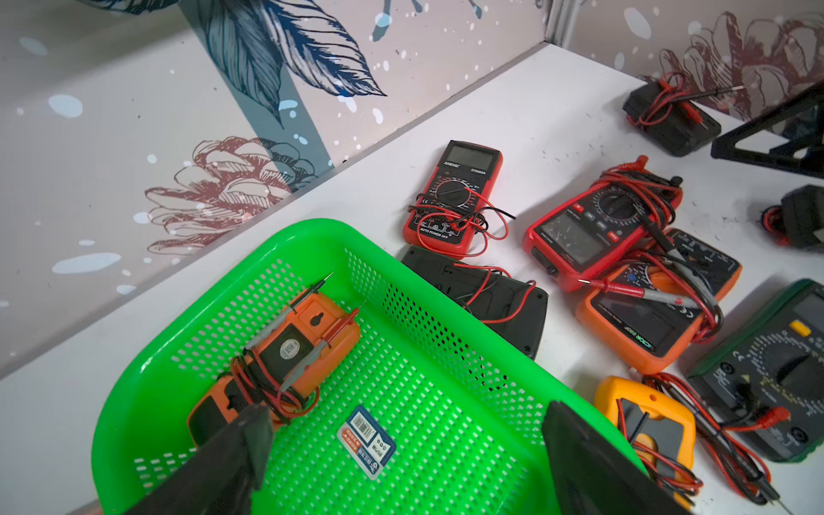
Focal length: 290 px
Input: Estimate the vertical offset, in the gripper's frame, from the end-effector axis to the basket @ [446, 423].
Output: Down: 18.0 cm.
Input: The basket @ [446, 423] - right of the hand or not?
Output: Yes.
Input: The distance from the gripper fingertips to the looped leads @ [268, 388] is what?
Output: ~23.1 cm.
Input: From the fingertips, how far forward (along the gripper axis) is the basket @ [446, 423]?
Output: ~11.9 cm.
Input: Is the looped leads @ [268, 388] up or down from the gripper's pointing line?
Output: Down.
